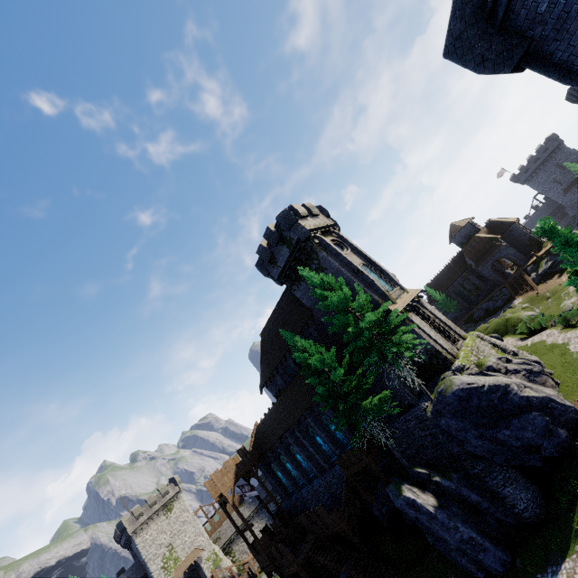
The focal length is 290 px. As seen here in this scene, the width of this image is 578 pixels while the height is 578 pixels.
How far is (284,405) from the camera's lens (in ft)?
110

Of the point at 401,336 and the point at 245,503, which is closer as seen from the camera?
the point at 401,336

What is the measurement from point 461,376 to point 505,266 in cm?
5378

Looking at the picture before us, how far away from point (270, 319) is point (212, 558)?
48.8 metres

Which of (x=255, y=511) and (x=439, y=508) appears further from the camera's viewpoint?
(x=255, y=511)

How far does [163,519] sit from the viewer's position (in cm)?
5391

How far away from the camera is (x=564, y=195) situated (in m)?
68.9

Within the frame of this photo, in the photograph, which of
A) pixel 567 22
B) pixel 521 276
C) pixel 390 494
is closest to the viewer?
pixel 567 22

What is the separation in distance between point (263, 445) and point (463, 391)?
1094 inches

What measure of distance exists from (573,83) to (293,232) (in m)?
22.2

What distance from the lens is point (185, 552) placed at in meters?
52.0

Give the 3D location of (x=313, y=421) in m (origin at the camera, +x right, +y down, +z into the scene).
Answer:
(2.55, 13.59, 29.69)

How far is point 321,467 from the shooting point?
3127cm

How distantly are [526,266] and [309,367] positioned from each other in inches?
1762

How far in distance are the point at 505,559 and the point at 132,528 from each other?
59.3 metres

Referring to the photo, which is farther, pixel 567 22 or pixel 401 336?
pixel 401 336

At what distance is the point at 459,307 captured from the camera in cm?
5978

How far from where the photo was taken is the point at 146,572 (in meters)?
49.7

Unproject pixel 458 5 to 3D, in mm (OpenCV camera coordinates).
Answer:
(4216, -7049, 7195)

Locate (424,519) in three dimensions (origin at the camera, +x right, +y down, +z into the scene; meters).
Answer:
(8.51, 14.55, 18.22)

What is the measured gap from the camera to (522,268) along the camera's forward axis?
1893 inches

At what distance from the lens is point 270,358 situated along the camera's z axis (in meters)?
36.9

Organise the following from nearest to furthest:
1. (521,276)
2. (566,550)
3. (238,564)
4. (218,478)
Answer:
(566,550) < (218,478) < (521,276) < (238,564)
